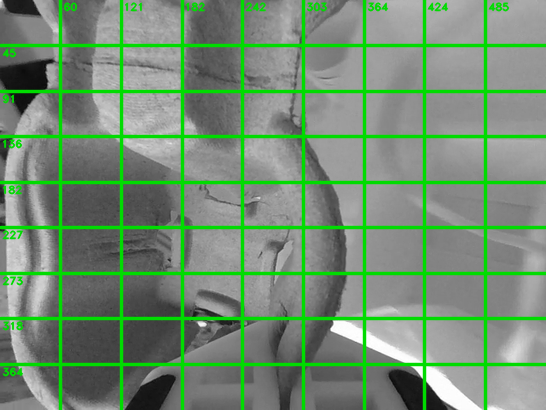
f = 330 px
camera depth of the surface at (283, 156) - 0.064 m
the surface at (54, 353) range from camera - 0.104 m
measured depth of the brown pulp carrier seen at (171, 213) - 0.122 m
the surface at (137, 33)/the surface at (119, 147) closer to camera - The surface at (137, 33)
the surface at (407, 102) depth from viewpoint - 0.453 m
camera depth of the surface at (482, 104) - 0.395 m
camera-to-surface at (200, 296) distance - 0.122 m
